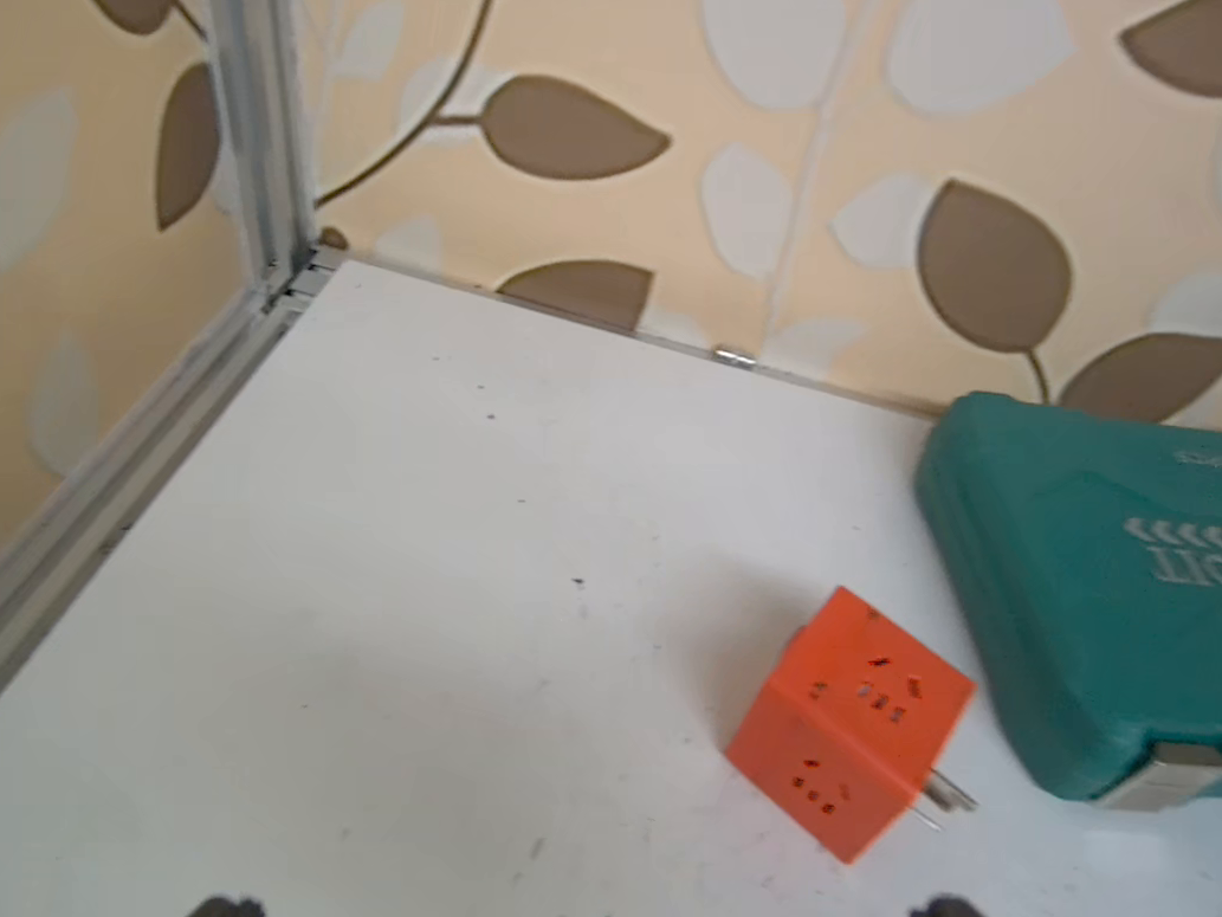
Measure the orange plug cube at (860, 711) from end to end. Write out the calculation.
Actual size ≈ 7.8 cm
Edges: (785, 812), (915, 639)
Apparent size = √((915 - 785)² + (812 - 639)²) = 216 px
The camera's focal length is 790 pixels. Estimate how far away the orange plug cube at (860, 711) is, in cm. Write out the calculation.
Distance from the camera = focal length · actual size / apparent size = 790 · 7.8 / 216 = 28.5 cm
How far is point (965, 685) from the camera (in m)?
0.290
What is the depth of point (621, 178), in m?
0.489
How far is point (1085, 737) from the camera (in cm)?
30.4
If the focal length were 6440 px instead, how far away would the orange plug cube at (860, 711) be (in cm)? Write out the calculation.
Distance from the camera = focal length · actual size / apparent size = 6440 · 7.8 / 216 = 232.6 cm
